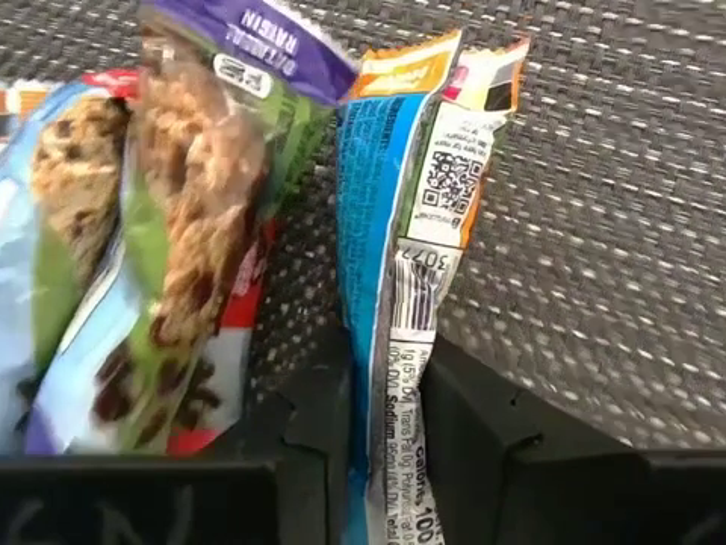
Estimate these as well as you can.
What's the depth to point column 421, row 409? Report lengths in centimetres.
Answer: ~9.0 centimetres
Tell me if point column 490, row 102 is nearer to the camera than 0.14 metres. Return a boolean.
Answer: True
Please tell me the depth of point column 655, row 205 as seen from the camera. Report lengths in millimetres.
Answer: ~120 millimetres
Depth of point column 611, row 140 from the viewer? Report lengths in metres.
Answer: ~0.119 metres
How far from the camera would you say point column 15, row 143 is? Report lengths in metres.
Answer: ~0.095 metres
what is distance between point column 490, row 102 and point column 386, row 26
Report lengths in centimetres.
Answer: ~4.6 centimetres
